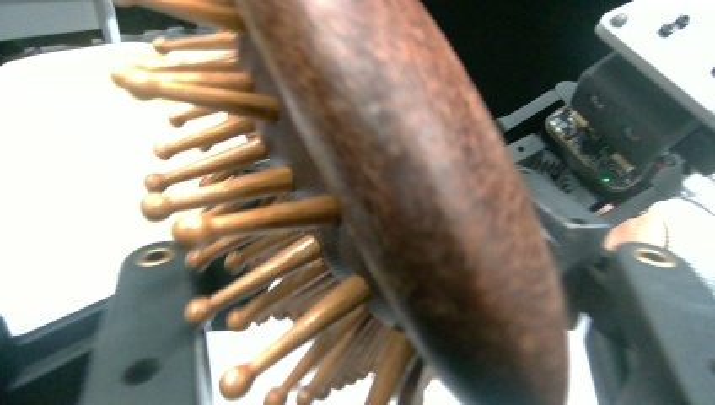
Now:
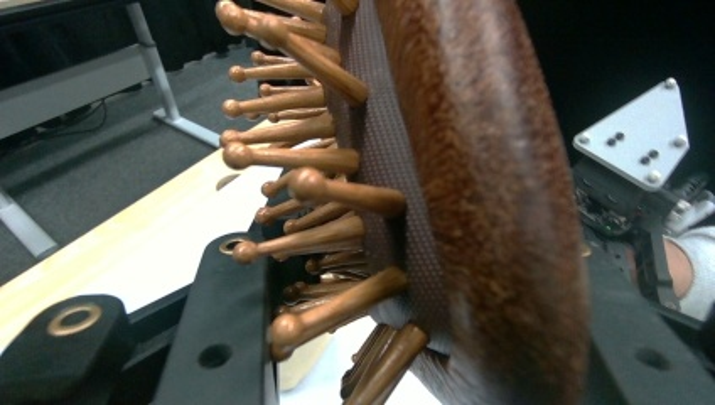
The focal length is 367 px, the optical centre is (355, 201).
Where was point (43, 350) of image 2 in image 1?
out of view
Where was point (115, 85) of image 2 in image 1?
[54, 26]
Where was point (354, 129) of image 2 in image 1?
moved
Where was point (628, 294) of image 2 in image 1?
on the gripper
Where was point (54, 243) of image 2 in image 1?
out of view
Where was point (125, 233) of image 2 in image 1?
out of view
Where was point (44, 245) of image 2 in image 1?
out of view
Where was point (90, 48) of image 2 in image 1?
out of view
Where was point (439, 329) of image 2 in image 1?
on the gripper
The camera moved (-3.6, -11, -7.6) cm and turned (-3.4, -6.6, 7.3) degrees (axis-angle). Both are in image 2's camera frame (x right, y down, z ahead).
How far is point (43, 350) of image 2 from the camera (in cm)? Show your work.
Same point in image 1: out of view, so can't triangulate
Depth ~ 5.5 cm
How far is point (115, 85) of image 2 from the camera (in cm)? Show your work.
Same point in image 1: (54, 26)
Lens distortion: small
Corrected for the turn = (54, 26) rotated by (3.4, 6.6, -7.3) degrees = (93, 50)
Shift in y = 50 - 85 = -35 px
Pixels from centre = 50 - 201 = -151 px
Depth = (focal length * move down - pixels from centre * move ahead) / shift = (367 * (-11) - (-151) * (-7.6)) / (-35) = (-4037 - 1147.6) / (-35) = -5184.6 / (-35) = 148.1 cm
